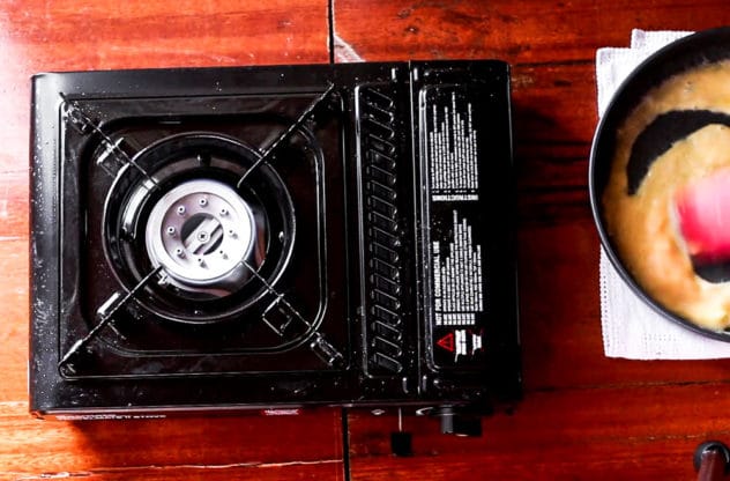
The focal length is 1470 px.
Check whether the width of the warning label seen at (455, 221) is under 5.2 centimetres. Write 1 for yes and 0 for no. 1
I need the width of the burner ring seen at (202, 237). Roughly is fine. Tell me briefly. About 8 centimetres across.
Length of the warning label seen at (455, 221) (longest side)? Roughly is fine. Tell me briefly. Roughly 20 centimetres.
